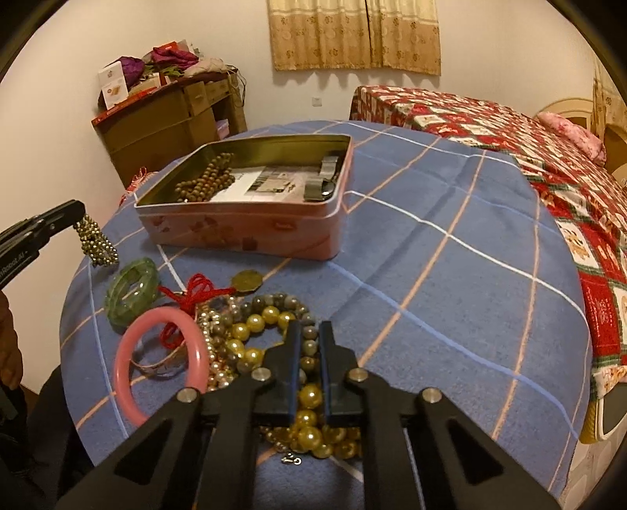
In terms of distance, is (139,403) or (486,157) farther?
(486,157)

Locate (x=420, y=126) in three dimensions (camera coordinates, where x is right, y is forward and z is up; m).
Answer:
(0.287, 0.477, 0.352)

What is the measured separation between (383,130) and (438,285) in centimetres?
32.6

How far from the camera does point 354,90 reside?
5.593 ft

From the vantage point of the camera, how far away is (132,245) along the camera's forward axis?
0.706ft

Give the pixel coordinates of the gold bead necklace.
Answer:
(310,396)

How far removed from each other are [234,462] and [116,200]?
152.3cm

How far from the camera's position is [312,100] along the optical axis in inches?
70.77

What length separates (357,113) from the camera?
1125 mm

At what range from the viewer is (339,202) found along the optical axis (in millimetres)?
155

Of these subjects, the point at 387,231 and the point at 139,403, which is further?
the point at 387,231

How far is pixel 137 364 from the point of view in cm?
11.8

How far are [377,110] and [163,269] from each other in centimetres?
97.9

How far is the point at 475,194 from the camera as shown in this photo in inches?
8.41

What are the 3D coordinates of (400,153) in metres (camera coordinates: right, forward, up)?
(0.133, 0.294, 0.161)

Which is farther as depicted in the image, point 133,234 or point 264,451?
point 133,234

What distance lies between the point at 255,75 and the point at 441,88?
69.46 inches

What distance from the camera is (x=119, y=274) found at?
6.68 inches
